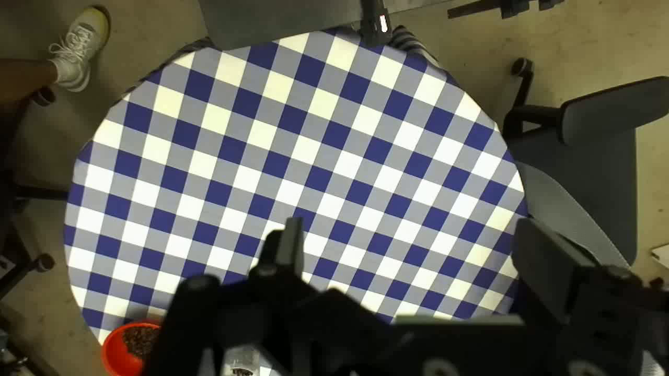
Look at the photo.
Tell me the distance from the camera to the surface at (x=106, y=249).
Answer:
73 centimetres
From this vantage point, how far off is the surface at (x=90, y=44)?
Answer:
129 centimetres
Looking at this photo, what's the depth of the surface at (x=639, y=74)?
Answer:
146 centimetres
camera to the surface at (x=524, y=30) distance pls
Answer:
138 centimetres
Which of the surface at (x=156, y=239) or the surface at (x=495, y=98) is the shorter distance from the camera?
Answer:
the surface at (x=156, y=239)
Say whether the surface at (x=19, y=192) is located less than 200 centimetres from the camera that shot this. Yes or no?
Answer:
yes
